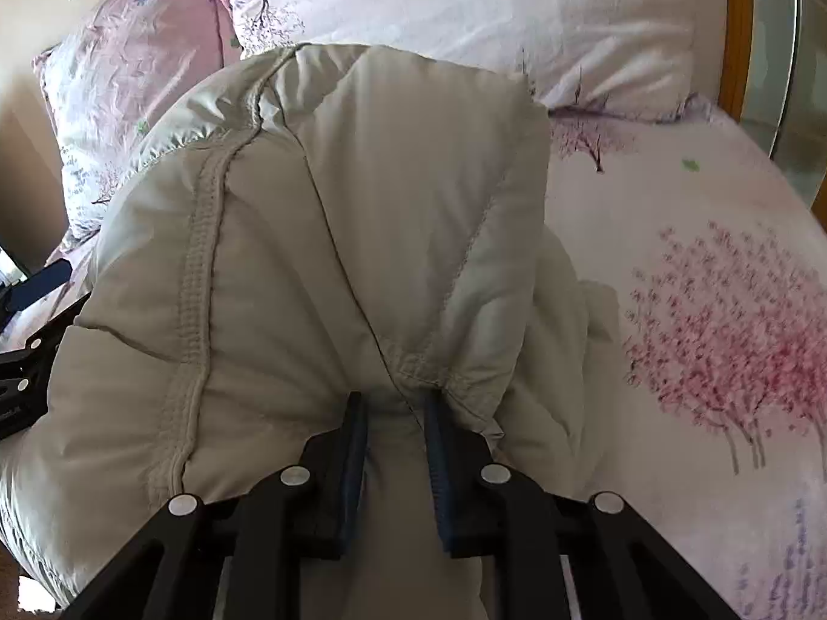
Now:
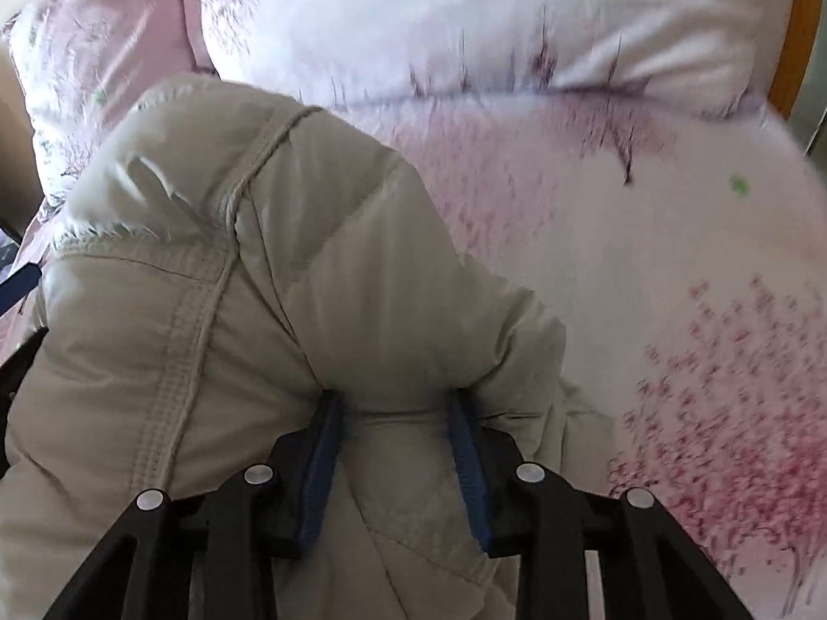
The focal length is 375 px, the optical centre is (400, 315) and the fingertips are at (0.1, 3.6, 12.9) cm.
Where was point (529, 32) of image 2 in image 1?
[512, 70]
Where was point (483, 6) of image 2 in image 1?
[478, 53]
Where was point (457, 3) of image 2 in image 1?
[459, 51]
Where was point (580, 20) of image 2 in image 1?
[549, 57]
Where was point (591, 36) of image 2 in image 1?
[559, 68]
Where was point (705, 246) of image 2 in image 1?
[667, 205]
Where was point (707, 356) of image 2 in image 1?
[682, 273]
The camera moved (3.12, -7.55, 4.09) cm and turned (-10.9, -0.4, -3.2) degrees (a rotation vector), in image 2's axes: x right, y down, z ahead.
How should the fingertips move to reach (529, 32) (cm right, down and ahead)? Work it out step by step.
Same point in image 1: (512, 70)
Lens distortion: large, but it has little effect on this depth
Corrected for the turn = (512, 70) rotated by (10.9, 0.4, 3.2) degrees = (551, -40)
Disparity in y = -40 − 32 = -72 px
Pixels from centre = -40 − 315 = -355 px
Depth = (focal length × move down − pixels from centre × move ahead) / disparity = (375 × (-7.55) − (-355) × 4.09) / (-72) = (-2831.25 − (-1451.95)) / (-72) = -1379.3 / (-72) = 19.2 cm
Right of the camera ≈ 8.9 cm
Down from the camera ≈ -19.6 cm
From the fingertips = (right, down, depth) − fingertips = (8.9, -19.6, 19.2) − (0.1, 3.6, 12.9) = (8.8, -23.2, 6.3) cm
Would the fingertips close on that exact spot? no
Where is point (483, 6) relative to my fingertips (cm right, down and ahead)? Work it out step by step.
Same point in image 1: (478, 53)
Lens distortion: large, but it has little effect on this depth
Corrected for the turn = (478, 53) rotated by (10.9, 0.4, 3.2) degrees = (514, -66)
Disparity in y = -66 − 6 = -72 px
Pixels from centre = -66 − 315 = -381 px
Depth = (focal length × move down − pixels from centre × move ahead) / disparity = (375 × (-7.55) − (-381) × 4.09) / (-72) = (-2831.25 − (-1558.29)) / (-72) = -1272.96 / (-72) = 17.7 cm
Right of the camera ≈ 5.3 cm
Down from the camera ≈ -20.1 cm
From the fingertips = (right, down, depth) − fingertips = (5.3, -20.1, 17.7) − (0.1, 3.6, 12.9) = (5.2, -23.7, 4.8) cm
Would the fingertips close on that exact spot? no
